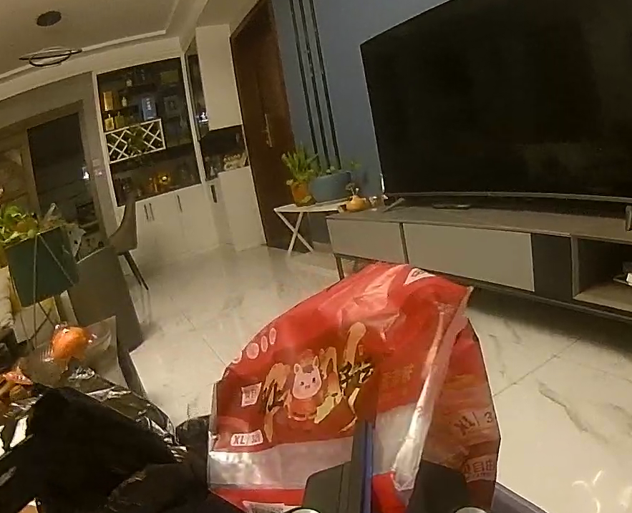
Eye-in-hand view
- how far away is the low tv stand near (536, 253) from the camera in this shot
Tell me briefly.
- Its depth is about 1.19 m.
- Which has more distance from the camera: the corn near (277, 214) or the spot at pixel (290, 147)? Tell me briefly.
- I can't tell, because I don't see any corn.
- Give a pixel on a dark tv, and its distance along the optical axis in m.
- (512, 81), 1.37 m
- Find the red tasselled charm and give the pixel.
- There isn't a red tasselled charm in this view.
